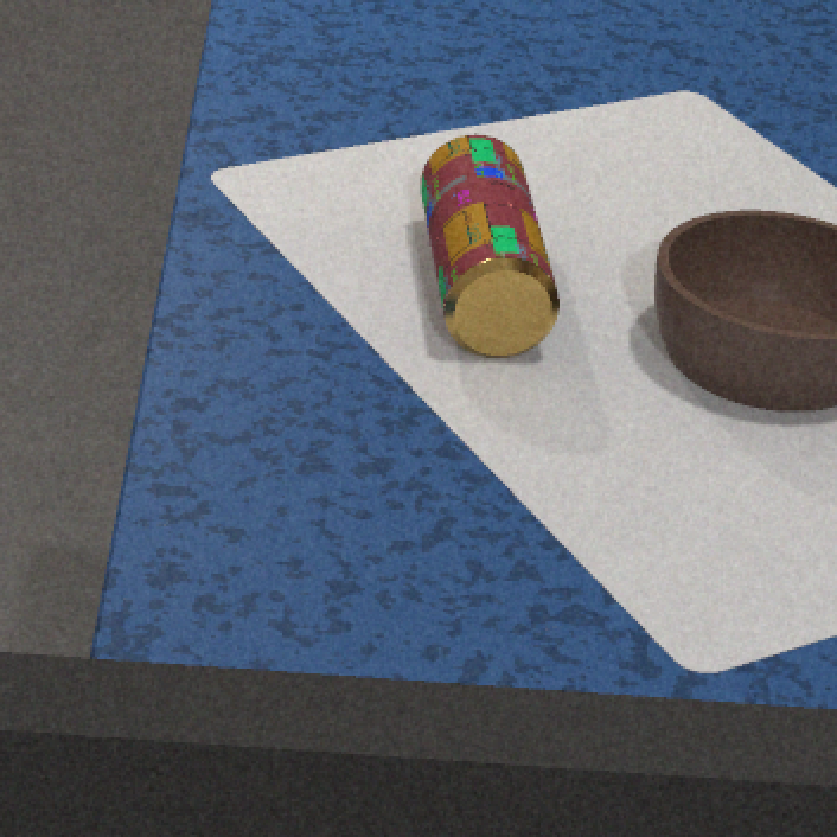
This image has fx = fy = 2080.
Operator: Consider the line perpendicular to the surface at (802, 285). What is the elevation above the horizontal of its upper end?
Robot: 19 degrees
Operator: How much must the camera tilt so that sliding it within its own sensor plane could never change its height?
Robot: 57 degrees
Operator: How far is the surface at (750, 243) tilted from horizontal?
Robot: 83 degrees
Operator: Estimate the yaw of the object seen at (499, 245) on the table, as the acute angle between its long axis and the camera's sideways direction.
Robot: 85 degrees
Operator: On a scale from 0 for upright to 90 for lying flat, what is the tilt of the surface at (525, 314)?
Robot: 0 degrees
